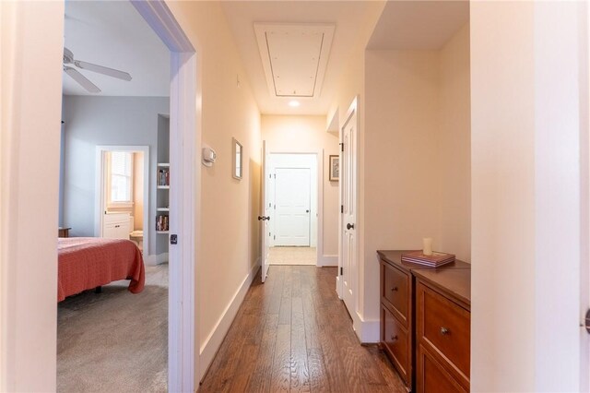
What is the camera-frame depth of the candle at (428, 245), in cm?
162.4
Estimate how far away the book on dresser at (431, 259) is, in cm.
154.0
